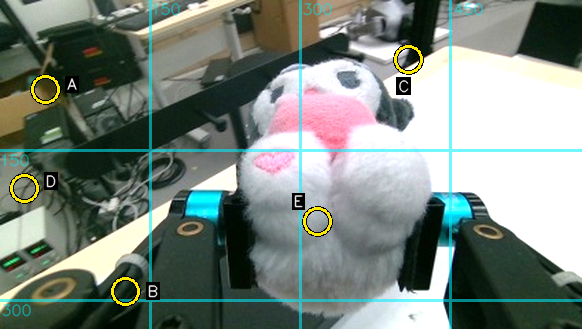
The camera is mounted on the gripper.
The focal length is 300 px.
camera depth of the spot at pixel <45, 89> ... 6 feet
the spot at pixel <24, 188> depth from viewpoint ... 5 feet
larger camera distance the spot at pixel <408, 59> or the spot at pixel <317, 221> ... the spot at pixel <408, 59>
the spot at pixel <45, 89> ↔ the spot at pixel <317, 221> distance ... 8 feet
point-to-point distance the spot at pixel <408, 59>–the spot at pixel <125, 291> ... 5 feet
